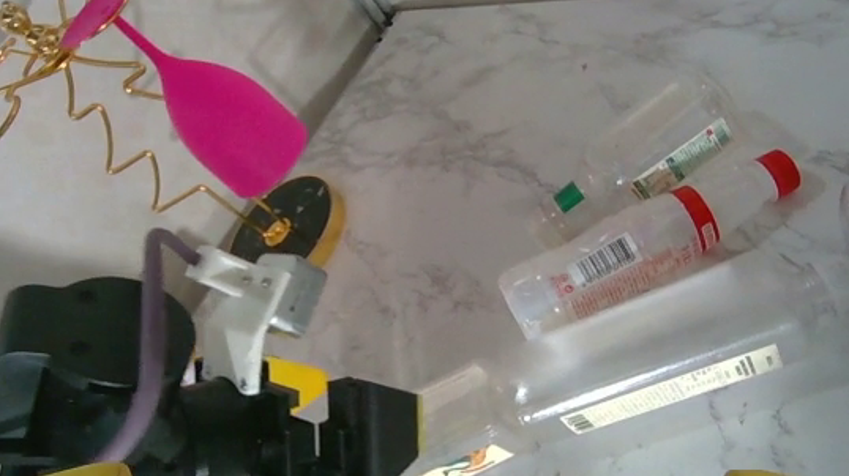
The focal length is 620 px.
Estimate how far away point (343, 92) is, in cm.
80.6
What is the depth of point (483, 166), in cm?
58.8
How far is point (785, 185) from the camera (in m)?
0.395
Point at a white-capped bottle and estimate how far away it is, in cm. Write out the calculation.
Location: (635, 251)
Opposite edges: (514, 312), (797, 170)
Size in pixels = √((797 - 514)² + (312 - 170)²) = 317 px
Actual size ≈ 20.2 cm
Depth = focal length × actual size / size in pixels = 620 × 20.2 / 317 = 39.5 cm
